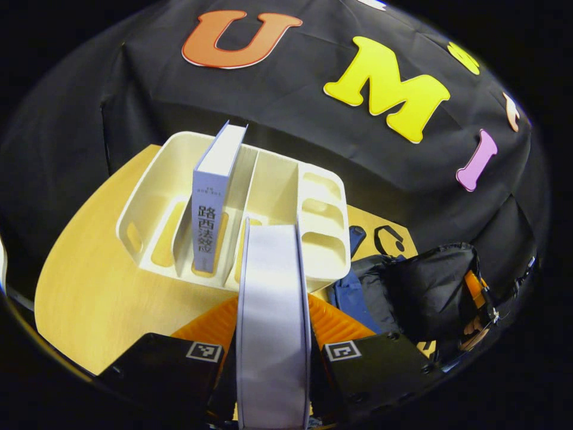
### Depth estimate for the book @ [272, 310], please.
9.7 cm.

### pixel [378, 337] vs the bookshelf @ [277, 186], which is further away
The bookshelf @ [277, 186].

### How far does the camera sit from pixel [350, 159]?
52.1 cm.

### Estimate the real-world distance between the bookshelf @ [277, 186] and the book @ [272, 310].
32.1 cm.

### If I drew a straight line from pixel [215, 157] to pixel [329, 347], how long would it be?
19.7 cm.

